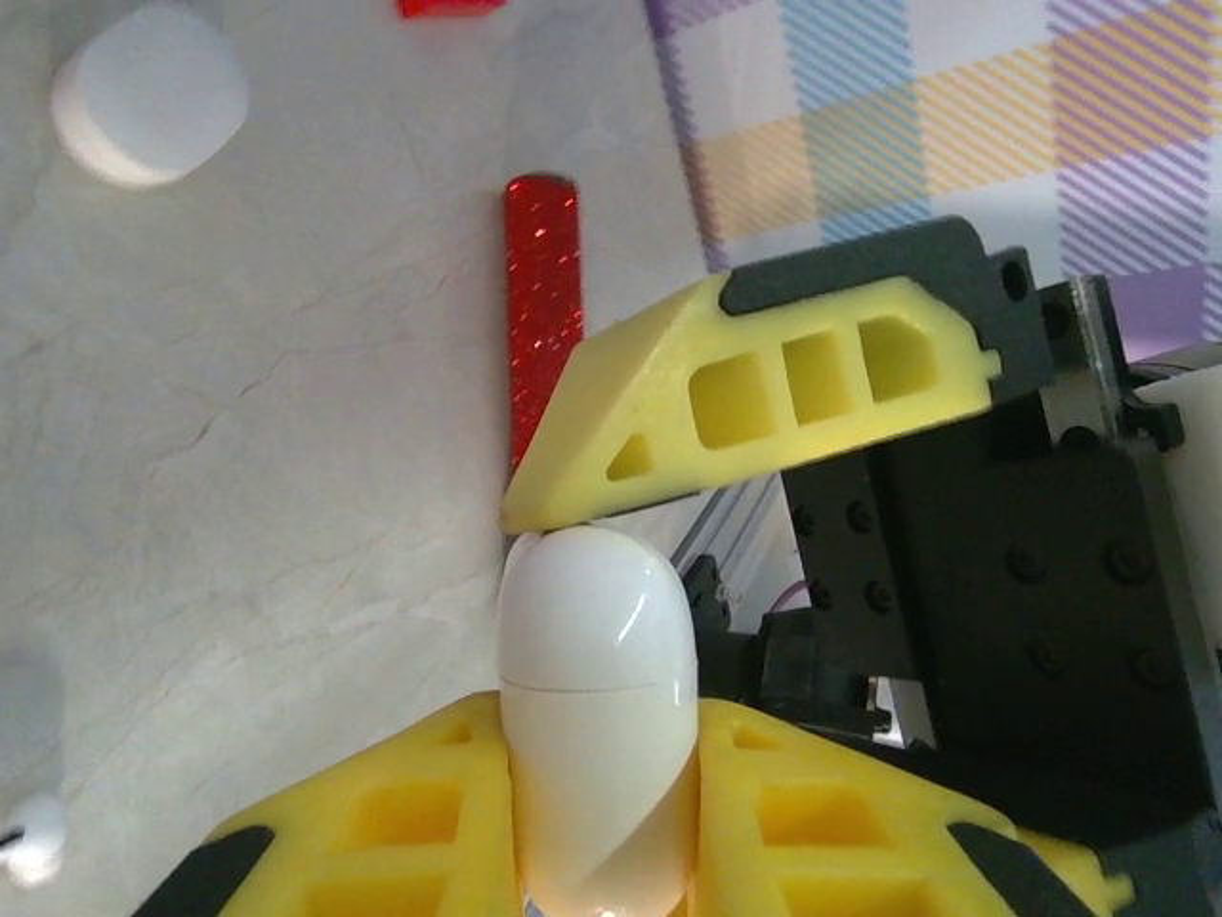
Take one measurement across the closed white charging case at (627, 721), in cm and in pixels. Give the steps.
Physical size ≈ 2.0 cm
Edge pixels: (503, 721), (697, 721)
Size in pixels = 697 − 503 = 194 px
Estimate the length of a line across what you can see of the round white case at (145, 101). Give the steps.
Physical size ≈ 6.1 cm
Edge pixels: (69, 153), (231, 45)
Size in pixels = √((231 − 69)² + (153 − 45)²) = 195 px
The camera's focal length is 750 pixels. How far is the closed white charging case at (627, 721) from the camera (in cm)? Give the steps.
Distance from the camera = focal length × physical size ÷ size in pixels = 750 × 2.0 ÷ 194 = 7.7 cm
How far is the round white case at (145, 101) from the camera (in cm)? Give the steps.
Distance from the camera = focal length × physical size ÷ size in pixels = 750 × 6.1 ÷ 195 = 23.5 cm
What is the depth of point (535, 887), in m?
0.074
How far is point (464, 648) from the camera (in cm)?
36.1
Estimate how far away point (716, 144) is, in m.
0.646
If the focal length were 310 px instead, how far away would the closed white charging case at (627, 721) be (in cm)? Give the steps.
Distance from the camera = focal length × physical size ÷ size in pixels = 310 × 2.0 ÷ 194 = 3.2 cm
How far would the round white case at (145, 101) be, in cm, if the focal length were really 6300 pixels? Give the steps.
Distance from the camera = focal length × physical size ÷ size in pixels = 6300 × 6.1 ÷ 195 = 197.1 cm
